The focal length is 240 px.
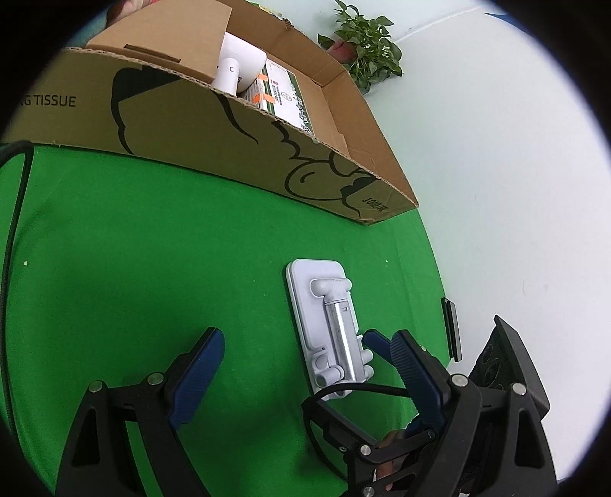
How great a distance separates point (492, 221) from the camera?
1.733ft

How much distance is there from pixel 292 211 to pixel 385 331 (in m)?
0.177

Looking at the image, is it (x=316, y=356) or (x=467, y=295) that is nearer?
(x=316, y=356)

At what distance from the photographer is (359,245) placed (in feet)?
0.923

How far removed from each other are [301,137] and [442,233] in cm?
67.1

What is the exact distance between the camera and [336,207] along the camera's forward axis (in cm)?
23.7

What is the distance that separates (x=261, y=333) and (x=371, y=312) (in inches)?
5.88

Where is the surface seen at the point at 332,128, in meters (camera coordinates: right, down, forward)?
(0.041, -0.227, 0.343)

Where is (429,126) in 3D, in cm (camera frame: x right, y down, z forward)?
(44.6, -50.7, 66.5)

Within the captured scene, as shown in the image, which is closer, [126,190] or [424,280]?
[126,190]

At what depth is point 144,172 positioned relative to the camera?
0.112 meters

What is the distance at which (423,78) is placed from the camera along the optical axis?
659 mm

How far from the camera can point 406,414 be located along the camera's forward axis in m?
0.251

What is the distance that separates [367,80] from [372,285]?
3.155 ft

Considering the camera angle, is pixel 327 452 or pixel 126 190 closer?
pixel 126 190

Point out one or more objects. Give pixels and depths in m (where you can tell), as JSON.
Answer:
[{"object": "white fan", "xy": [240, 65]}, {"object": "printed carton", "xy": [290, 99], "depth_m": 0.190}, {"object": "box", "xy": [228, 125], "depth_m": 0.106}, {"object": "stand", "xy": [328, 325], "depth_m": 0.173}]

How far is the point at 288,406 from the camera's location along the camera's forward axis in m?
0.138

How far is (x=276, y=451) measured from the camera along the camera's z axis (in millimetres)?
118
